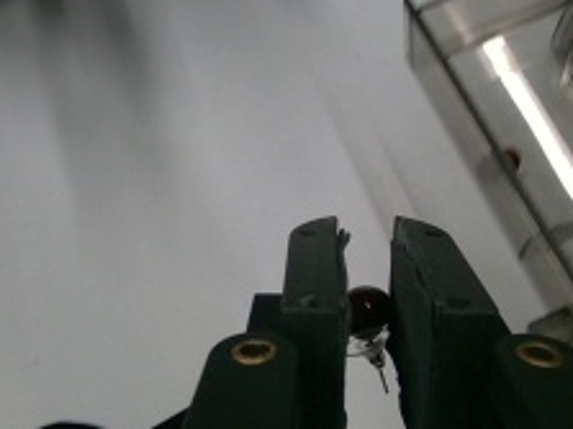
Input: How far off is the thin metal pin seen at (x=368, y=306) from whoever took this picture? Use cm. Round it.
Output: 9
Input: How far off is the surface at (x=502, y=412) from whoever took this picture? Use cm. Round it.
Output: 6
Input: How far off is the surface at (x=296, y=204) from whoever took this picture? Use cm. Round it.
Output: 21
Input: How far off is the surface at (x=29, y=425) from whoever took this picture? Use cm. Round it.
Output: 19
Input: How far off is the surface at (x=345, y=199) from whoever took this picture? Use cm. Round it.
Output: 21
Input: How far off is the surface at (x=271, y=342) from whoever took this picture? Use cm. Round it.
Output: 7
